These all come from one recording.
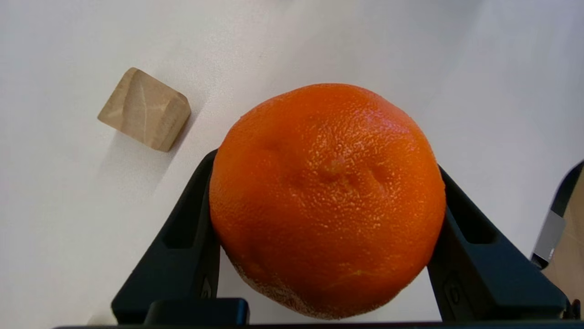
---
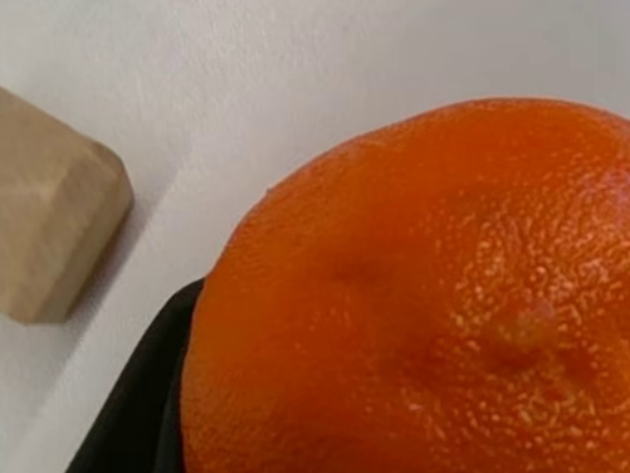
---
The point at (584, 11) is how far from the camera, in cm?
about 14.9 cm

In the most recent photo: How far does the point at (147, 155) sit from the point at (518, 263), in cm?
about 8.1 cm

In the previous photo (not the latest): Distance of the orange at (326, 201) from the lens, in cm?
about 6.7 cm

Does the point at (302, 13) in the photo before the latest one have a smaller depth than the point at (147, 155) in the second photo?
no

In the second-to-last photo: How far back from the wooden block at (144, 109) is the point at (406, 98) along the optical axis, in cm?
about 6.1 cm

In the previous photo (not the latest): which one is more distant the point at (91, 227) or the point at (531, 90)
the point at (531, 90)

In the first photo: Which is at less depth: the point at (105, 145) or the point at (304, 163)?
the point at (304, 163)

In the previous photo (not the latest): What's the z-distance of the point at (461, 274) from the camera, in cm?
about 7.4 cm

